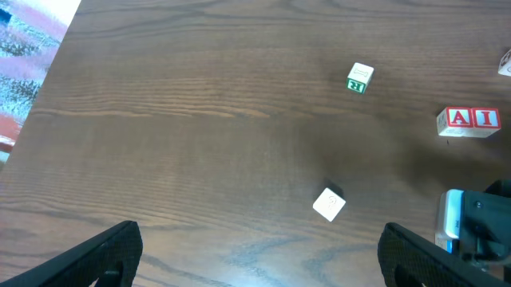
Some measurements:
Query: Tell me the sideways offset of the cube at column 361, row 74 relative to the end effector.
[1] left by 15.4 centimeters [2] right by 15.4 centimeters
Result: [2]
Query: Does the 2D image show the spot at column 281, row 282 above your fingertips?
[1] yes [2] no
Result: [2]
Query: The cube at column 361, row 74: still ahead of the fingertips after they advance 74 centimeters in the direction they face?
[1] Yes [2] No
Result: [2]
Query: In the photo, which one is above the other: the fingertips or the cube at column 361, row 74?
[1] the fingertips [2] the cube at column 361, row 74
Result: [2]
